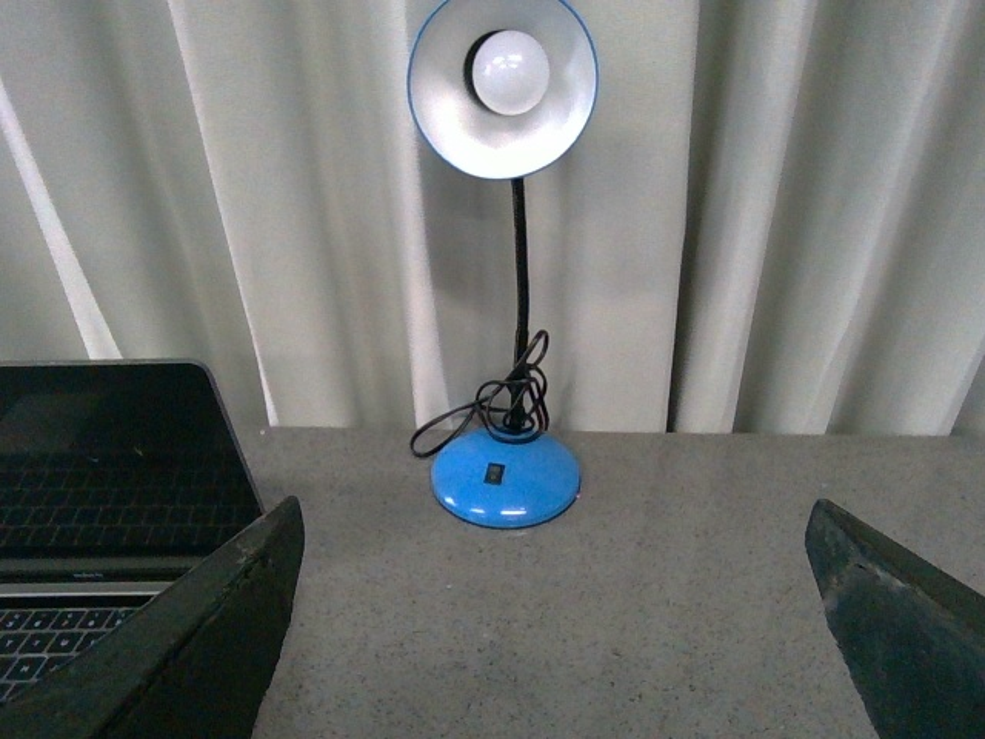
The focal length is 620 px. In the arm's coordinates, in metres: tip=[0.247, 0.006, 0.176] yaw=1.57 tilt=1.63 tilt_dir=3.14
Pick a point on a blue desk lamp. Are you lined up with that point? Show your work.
Blue desk lamp: at (505, 474)
Going straight down, the gripper lands: below the picture
Offset right in the picture ≈ -0.004 m
Offset up in the picture ≈ 0.366 m
Picture right, in the arm's axes = (cos(yaw), sin(yaw)) = (cos(1.57), sin(1.57)) = (0.001, 1.000)
Picture up, in the arm's axes = (-sin(yaw), cos(yaw)) = (-1.000, 0.001)
Move = offset right * picture right + offset up * picture up = -0.004 * (0.001, 1.000) + 0.366 * (-1.000, 0.001) = (-0.366, -0.004) m
New position = tip + move = (0.247, 0.006) + (-0.366, -0.004) = (-0.119, 0.002) m
Distance to move = sqrt((-0.366)^2 + (-0.004)^2) = 0.366 m
Lined up (within 0.02 m)? 0.366 >= 0.02, so no
